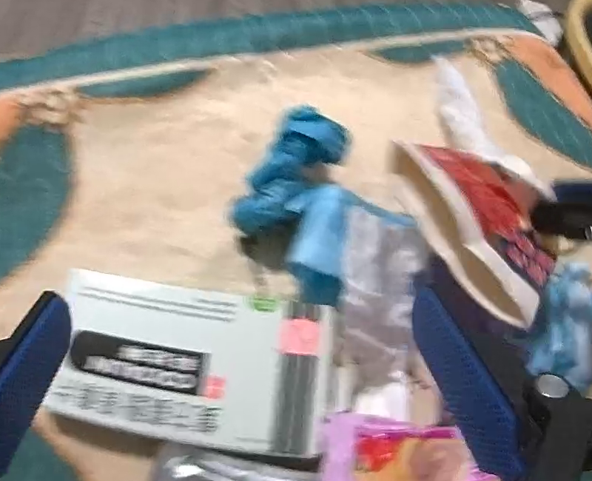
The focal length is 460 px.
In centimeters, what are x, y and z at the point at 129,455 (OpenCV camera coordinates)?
(-7.2, 10.2, 18.3)

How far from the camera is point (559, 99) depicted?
0.303 meters

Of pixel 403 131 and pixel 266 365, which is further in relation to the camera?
pixel 403 131

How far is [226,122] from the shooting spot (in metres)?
0.267

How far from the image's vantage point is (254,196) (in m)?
0.220

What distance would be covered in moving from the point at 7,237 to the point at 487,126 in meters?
0.310

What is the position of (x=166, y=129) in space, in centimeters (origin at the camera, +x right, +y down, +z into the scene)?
(-7.8, -6.6, 25.9)

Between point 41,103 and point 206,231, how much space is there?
14.0 cm

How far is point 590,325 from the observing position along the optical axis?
0.624 feet

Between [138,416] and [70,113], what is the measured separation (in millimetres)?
186

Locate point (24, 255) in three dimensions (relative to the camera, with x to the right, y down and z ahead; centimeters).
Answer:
(-14.5, 1.3, 21.6)

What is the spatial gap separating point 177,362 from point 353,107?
0.618 feet

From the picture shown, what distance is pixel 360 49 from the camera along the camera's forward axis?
0.296m

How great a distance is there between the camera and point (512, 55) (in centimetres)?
31.2

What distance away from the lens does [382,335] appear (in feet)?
0.694

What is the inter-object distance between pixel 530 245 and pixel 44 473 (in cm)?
24.7

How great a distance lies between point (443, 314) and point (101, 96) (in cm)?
24.3

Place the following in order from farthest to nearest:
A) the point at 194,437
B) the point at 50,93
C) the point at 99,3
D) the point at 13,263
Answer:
the point at 99,3, the point at 50,93, the point at 13,263, the point at 194,437

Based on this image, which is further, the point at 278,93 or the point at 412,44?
the point at 412,44

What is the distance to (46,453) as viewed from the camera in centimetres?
17.6

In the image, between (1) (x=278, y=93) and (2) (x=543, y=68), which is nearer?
(1) (x=278, y=93)

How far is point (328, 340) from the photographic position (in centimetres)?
20.3

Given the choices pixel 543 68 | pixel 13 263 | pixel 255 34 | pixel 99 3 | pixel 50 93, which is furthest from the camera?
pixel 99 3
